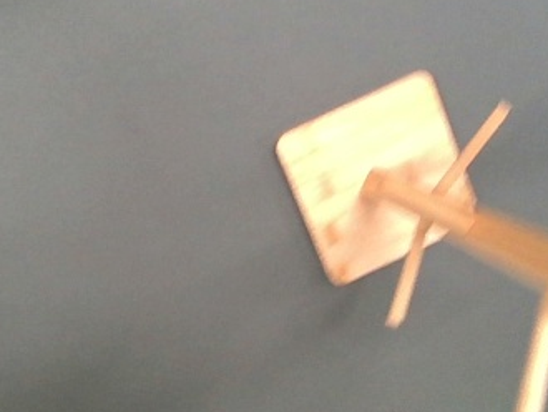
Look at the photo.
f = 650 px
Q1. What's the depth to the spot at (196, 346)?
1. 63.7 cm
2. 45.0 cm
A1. 1. 63.7 cm

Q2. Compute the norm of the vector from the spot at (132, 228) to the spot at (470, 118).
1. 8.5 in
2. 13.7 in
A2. 2. 13.7 in

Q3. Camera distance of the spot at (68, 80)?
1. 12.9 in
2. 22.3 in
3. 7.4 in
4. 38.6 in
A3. 2. 22.3 in

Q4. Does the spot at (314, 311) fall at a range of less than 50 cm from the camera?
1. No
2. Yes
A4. 1. No

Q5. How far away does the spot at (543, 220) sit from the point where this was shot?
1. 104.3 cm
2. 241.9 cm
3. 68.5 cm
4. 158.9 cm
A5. 3. 68.5 cm

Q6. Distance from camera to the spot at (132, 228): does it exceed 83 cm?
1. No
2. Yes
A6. 1. No

